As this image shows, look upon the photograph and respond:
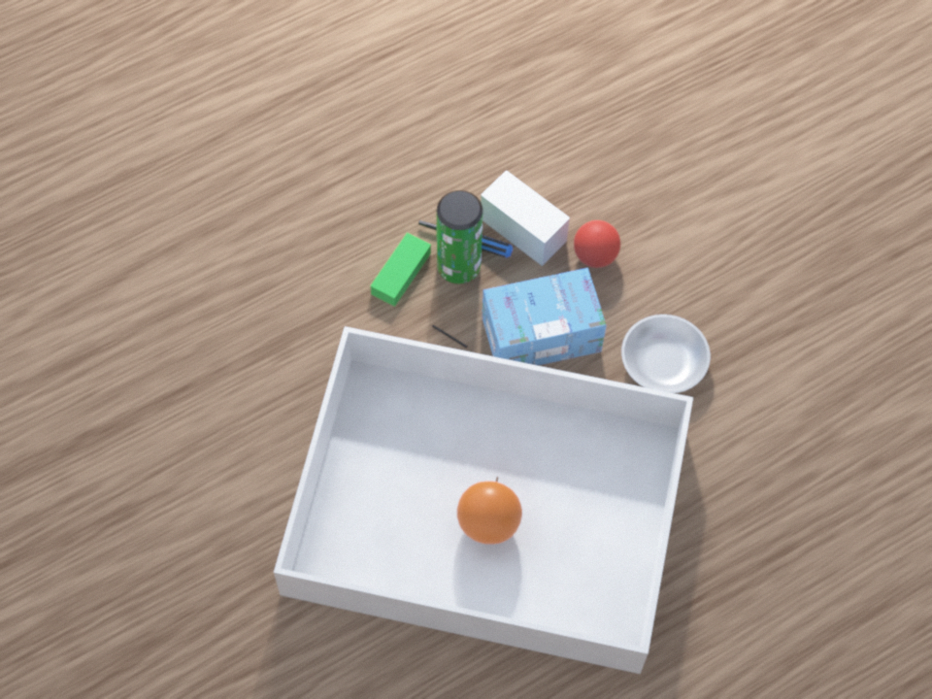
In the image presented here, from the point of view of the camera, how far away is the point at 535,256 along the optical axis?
6.561 ft

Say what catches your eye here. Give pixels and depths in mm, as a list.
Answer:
- bowl (665, 353): 1948 mm
- can (459, 236): 1888 mm

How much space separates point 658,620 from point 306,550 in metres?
0.395

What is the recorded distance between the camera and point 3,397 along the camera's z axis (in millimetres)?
1917

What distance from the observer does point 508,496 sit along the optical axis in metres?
1.796

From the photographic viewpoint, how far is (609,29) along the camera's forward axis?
85.32 inches

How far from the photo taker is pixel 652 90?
2.124 metres

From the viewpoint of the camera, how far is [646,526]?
6.073 ft

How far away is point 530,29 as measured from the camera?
7.105 ft

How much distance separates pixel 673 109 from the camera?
6.926 feet

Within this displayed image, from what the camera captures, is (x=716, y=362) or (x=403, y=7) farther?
(x=403, y=7)

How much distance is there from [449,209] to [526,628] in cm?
48.4

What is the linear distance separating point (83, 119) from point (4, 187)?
0.134 meters

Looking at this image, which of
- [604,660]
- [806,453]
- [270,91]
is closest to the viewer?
[604,660]

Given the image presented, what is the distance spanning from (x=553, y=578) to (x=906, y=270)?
588 mm

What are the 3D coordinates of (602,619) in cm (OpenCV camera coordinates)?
(14.8, 29.4, 180.2)

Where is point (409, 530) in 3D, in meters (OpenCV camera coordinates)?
(-0.063, 0.202, 1.846)

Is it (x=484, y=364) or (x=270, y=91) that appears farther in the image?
(x=270, y=91)
